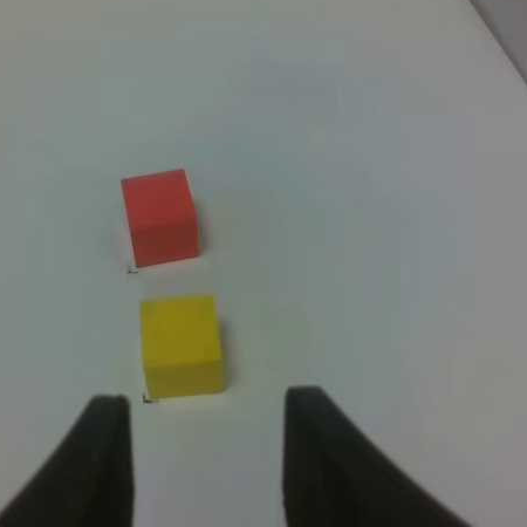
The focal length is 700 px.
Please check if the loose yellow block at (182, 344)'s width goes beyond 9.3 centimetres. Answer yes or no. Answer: No
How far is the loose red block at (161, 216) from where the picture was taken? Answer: Maybe 41.3 centimetres.
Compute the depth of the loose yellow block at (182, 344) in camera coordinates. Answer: The loose yellow block at (182, 344) sits about 35.9 centimetres away.
